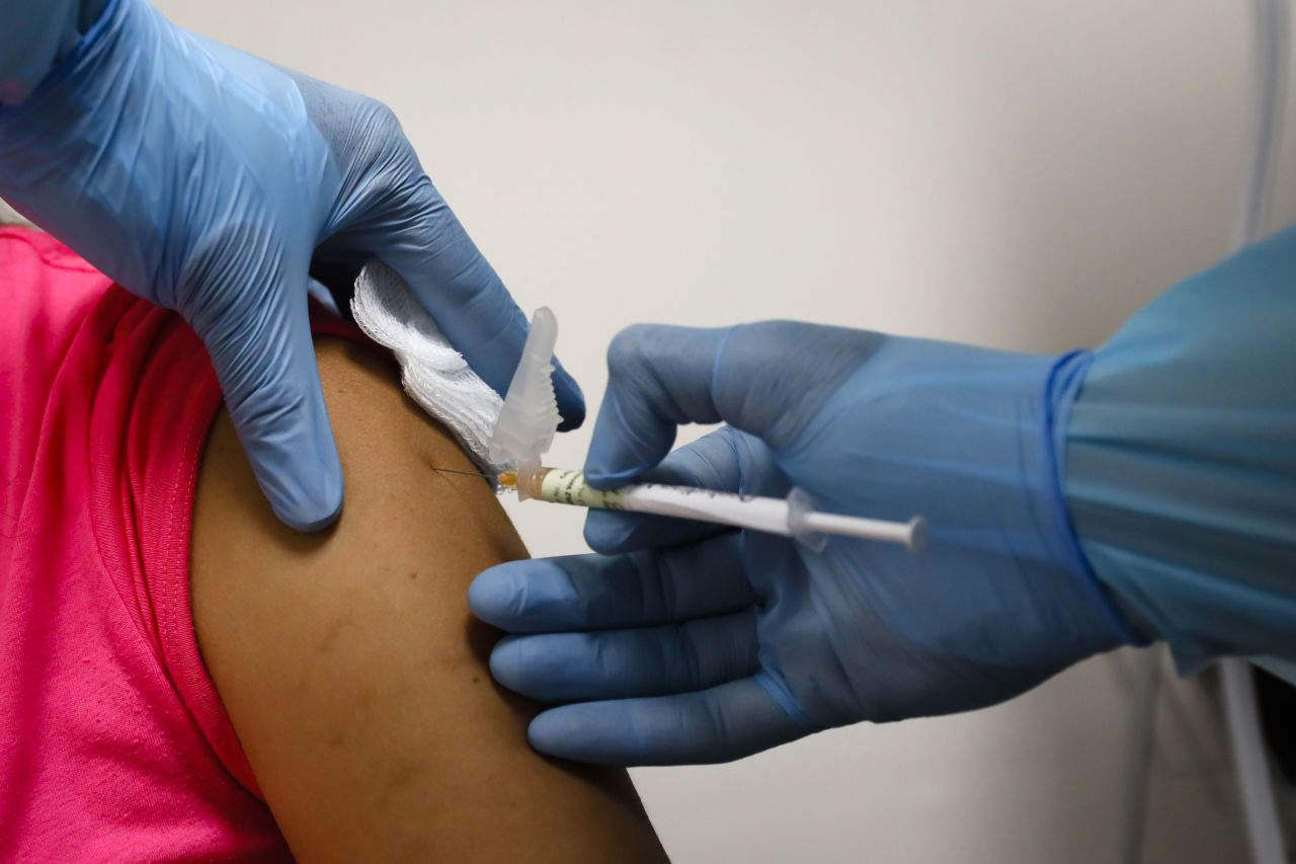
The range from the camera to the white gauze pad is 37.2 cm.
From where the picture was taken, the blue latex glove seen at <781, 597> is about 34.4 cm away.
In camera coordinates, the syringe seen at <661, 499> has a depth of 31.1 cm.
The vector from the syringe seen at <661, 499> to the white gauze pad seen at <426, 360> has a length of 10.1 cm.
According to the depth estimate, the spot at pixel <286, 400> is 33.5 cm from the camera.
